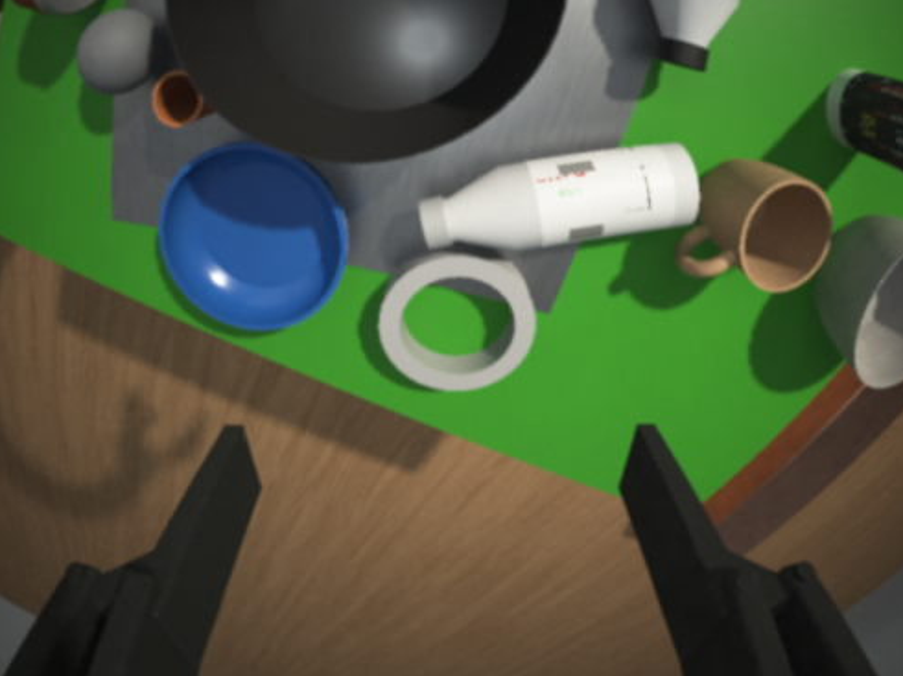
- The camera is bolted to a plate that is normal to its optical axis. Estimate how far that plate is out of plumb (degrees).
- 57 deg
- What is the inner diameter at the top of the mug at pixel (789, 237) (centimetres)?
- 7 centimeters
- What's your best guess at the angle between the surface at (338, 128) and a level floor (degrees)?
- 76 deg
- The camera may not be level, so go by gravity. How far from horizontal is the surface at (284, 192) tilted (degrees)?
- 0 deg
